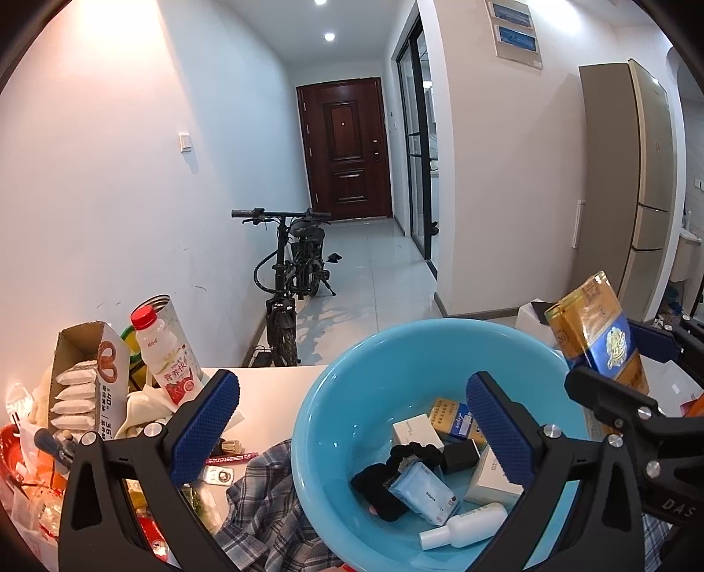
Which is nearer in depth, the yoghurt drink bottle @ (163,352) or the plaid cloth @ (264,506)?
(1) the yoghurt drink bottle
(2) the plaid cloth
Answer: (2)
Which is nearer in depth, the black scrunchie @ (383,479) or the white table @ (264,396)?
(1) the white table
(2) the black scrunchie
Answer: (2)
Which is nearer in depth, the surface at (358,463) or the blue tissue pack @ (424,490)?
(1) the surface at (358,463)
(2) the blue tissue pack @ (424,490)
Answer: (2)
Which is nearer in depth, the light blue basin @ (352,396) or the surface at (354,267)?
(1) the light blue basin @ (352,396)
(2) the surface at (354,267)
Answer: (1)
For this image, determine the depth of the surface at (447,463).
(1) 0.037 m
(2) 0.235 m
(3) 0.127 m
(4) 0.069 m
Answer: (2)
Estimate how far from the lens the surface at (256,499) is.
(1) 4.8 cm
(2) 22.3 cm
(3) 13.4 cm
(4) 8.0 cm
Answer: (2)
